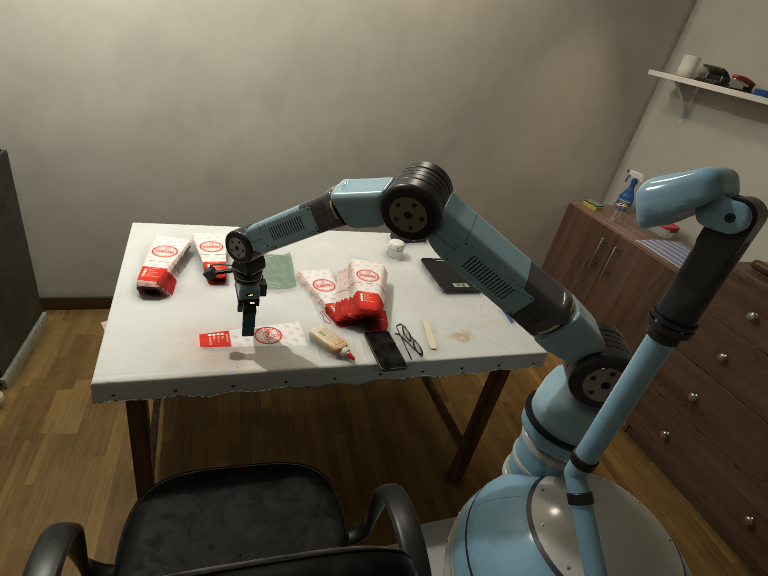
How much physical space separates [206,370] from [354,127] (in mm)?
1471

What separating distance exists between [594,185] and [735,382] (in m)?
1.45

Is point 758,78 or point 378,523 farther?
point 758,78

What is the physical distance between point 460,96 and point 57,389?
2.17 m

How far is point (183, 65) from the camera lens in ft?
6.06

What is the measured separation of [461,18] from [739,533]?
2.38 m

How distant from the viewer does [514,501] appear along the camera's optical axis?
99.5 centimetres

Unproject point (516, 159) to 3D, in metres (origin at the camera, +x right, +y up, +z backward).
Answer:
(0.728, 0.706, -2.568)

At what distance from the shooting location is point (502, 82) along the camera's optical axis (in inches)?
90.42

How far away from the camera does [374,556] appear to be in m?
0.55

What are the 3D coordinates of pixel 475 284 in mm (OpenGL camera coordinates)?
(173, 7, -882)

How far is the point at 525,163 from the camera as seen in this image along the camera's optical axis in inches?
102.39

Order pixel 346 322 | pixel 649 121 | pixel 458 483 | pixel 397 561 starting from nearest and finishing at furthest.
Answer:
pixel 397 561
pixel 346 322
pixel 458 483
pixel 649 121

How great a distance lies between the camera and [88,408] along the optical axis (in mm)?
1799

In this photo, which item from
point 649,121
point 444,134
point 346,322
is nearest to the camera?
point 346,322

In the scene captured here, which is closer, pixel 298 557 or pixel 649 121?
pixel 298 557

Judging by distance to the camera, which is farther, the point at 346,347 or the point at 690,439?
the point at 690,439

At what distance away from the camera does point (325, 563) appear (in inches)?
20.71

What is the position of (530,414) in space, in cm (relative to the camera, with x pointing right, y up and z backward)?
(32.0, -27.7, -102.2)

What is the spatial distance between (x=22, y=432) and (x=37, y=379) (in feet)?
0.89

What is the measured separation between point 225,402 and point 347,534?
40.31 inches

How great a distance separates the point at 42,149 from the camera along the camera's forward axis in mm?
1857

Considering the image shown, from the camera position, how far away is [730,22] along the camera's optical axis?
2.23 meters
